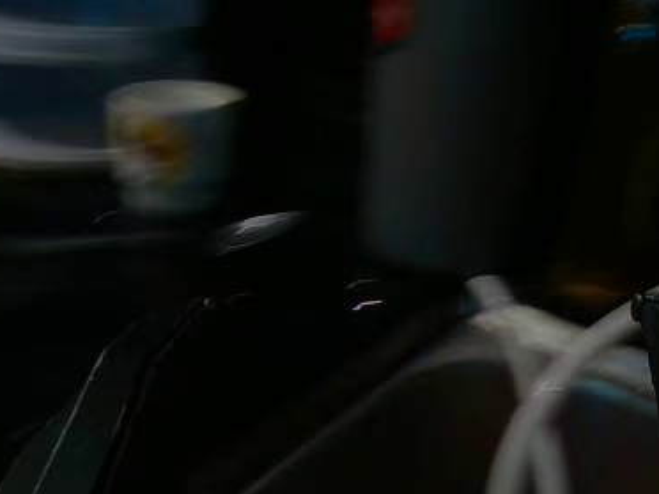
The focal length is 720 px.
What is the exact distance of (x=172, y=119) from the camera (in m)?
0.49

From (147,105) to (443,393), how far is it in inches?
11.14

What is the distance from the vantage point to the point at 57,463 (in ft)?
0.24

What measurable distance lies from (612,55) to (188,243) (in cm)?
29.3

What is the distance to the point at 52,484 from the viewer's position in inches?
2.77

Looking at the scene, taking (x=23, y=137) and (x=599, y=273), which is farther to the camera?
(x=23, y=137)

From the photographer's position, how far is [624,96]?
397 mm

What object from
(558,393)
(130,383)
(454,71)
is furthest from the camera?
(454,71)

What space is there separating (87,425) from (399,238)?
1.327 feet

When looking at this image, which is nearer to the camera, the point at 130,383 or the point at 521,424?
the point at 130,383

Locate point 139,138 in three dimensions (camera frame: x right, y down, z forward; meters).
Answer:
(-0.132, -0.076, 0.499)

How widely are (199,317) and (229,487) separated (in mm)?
246

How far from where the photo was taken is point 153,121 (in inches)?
19.38

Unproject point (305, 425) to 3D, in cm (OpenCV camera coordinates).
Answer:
(-1.2, 8.9, 36.0)

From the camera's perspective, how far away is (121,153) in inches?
20.23

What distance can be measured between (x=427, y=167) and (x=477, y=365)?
127 millimetres

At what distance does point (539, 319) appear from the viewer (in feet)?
1.48

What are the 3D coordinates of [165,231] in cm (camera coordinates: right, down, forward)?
(-11.3, -1.2, 49.8)

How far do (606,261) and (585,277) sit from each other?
0.066 ft

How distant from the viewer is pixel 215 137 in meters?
0.51

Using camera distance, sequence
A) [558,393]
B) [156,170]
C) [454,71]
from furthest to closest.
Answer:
[156,170] → [454,71] → [558,393]

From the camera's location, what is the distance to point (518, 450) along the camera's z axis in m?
0.29
